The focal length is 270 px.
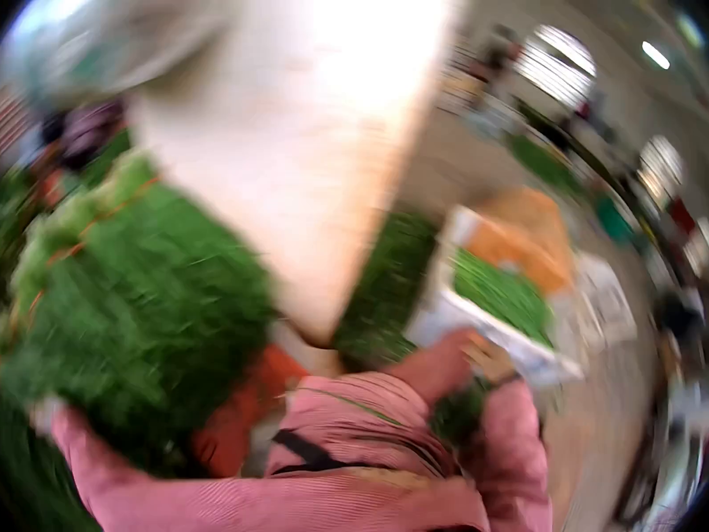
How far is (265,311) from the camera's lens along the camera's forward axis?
0.753 m

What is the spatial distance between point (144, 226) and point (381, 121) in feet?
1.848

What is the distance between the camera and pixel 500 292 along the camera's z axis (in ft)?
2.904

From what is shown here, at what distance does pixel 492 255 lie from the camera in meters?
0.913

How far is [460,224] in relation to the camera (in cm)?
92.1

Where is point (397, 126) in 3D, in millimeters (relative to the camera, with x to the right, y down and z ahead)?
(54, -173, 303)

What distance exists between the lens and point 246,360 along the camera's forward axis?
0.758m

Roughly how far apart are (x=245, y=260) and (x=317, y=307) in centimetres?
23.0

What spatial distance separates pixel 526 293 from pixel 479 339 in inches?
22.69

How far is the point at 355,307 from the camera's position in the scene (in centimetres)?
98.2

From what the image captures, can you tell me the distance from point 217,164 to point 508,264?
98.0cm

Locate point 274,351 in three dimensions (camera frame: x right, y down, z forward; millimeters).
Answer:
(-247, 266, 792)

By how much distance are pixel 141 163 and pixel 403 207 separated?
1137 mm

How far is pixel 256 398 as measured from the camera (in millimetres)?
705

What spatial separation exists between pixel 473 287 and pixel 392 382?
56.5 centimetres

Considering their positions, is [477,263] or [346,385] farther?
[477,263]

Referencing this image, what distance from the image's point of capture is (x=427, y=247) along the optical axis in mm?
1333

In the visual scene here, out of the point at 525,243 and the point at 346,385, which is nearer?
the point at 346,385

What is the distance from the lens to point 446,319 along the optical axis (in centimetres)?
72.6

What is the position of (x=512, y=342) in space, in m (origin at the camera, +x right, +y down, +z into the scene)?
(0.495, 0.237, 0.722)
